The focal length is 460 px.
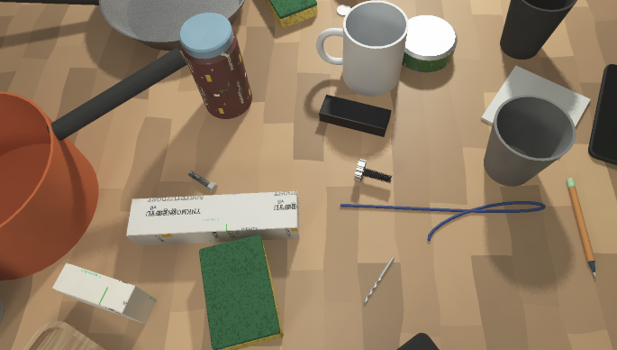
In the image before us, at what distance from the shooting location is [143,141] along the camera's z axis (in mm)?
642

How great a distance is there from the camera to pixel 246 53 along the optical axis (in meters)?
0.704

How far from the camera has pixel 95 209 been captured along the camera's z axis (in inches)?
23.48

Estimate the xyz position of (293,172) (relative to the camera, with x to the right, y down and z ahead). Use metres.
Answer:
(-0.020, -0.003, 0.606)

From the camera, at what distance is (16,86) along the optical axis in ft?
2.299

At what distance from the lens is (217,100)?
0.606 meters

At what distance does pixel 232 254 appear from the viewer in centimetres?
52.1

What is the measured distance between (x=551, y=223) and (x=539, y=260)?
0.167ft

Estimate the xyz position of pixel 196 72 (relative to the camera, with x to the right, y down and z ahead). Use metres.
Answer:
(-0.136, -0.125, 0.562)

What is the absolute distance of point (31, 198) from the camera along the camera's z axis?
48.1cm

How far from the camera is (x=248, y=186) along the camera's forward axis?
0.601 m

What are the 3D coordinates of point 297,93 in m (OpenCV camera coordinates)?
(-0.016, -0.118, 0.665)

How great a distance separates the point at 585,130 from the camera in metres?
0.610
